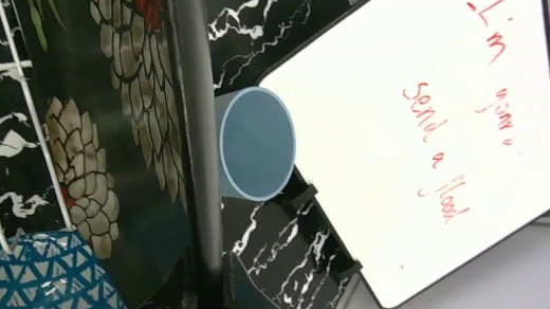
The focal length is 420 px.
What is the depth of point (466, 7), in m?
0.390
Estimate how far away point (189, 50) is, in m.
0.088
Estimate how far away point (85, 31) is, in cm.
18.5
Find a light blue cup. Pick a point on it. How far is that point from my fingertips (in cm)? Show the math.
Where the fingertips would meet: pixel (210, 256), depth ≈ 14.9 cm
Light blue cup: pixel (255, 126), depth ≈ 32.0 cm
Ahead = object depth - fingertip depth = 32.0 - 14.9 = 17.1 cm
Right of the fingertips ≈ 3.2 cm
Down from the fingertips ≈ -7.8 cm
Distance = sqrt(ahead^2 + right^2 + down^2) = sqrt(17.1^2 + 3.2^2 + (-7.8)^2) = 19.1 cm
